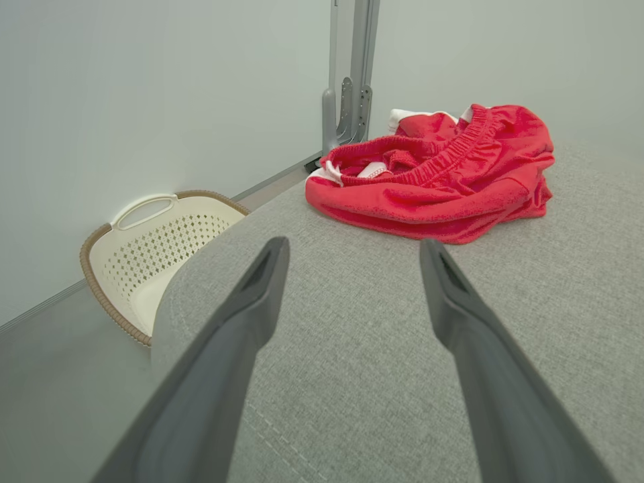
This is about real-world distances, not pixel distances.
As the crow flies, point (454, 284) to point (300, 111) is 80.9 centimeters.
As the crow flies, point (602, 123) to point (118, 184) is 87.8 centimeters.
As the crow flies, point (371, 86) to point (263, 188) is 40.8 centimeters.
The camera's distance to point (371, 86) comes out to 88.0 centimeters.
